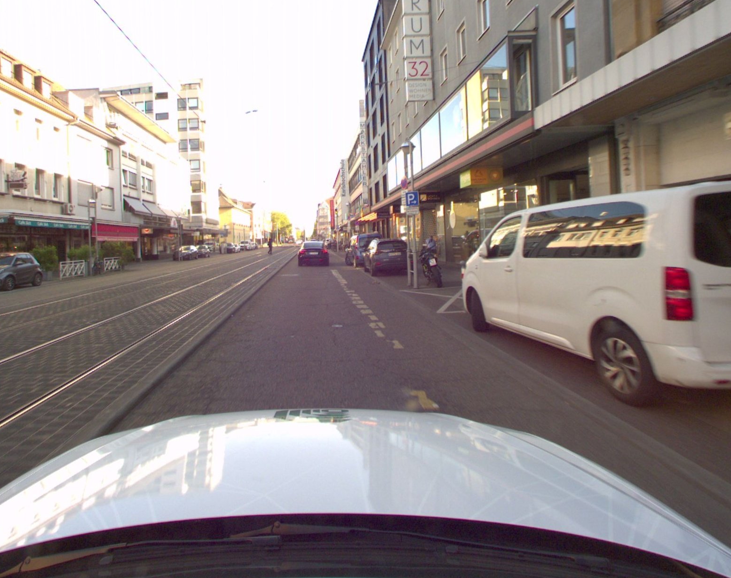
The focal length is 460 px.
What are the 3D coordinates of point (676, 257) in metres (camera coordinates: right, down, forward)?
(2.41, -0.27, 3.98)

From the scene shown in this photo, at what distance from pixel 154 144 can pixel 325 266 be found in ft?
99.0

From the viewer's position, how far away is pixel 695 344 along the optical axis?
13.3ft

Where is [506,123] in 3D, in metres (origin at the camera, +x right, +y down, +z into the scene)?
(3.90, -4.66, 13.17)

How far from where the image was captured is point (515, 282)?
20.4 ft

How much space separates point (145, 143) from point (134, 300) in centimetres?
3750

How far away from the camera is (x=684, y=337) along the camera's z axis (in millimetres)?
4016

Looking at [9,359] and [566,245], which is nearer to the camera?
[566,245]

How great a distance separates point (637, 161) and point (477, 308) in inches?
189

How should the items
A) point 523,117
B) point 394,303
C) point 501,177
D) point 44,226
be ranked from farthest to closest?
point 44,226
point 501,177
point 394,303
point 523,117

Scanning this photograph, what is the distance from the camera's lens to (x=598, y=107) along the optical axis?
8.39 m

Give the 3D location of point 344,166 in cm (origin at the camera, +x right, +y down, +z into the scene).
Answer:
(-388, -1988, 7344)

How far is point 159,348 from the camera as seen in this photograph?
20.1ft

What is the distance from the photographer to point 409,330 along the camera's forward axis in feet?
25.9

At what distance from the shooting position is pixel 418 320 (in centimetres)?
889

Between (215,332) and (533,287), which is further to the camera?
(215,332)

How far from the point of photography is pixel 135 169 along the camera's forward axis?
40.7 metres

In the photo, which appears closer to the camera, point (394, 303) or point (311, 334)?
point (311, 334)

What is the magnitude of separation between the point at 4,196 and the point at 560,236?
2749cm

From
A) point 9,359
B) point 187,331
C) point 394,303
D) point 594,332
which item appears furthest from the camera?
point 394,303

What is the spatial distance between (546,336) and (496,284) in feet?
4.39

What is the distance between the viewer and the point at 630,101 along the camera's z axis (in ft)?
26.8

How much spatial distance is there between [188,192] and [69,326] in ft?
183
